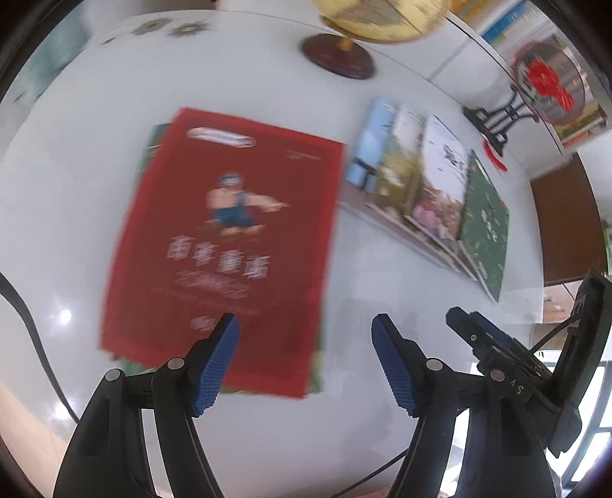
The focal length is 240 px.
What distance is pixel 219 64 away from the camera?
0.759 ft

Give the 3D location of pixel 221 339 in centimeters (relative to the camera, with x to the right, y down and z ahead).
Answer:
(-3.5, 3.6, 9.0)

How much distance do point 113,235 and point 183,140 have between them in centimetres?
10.6

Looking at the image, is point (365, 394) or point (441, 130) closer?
point (365, 394)

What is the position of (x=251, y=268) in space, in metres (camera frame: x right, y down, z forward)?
(-0.037, 0.010, 0.160)

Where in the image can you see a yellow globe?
(378, 19)

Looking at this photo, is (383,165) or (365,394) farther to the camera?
(383,165)

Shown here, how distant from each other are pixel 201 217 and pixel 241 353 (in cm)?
9.9

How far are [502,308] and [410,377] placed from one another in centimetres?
38.6

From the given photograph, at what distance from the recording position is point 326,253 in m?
0.176

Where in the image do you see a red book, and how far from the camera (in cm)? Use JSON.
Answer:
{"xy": [226, 245], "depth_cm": 15.9}

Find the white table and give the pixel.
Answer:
(77, 184)

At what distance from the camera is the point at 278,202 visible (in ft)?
0.578

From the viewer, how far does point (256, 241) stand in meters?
0.165

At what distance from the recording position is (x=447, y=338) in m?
0.243

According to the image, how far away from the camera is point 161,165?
0.507 feet

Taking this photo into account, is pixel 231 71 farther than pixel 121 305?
Yes

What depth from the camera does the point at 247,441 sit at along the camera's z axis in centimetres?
16.0

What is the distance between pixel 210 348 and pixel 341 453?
213mm

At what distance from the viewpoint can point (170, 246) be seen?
14.7cm

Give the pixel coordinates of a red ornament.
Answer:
[547,80]
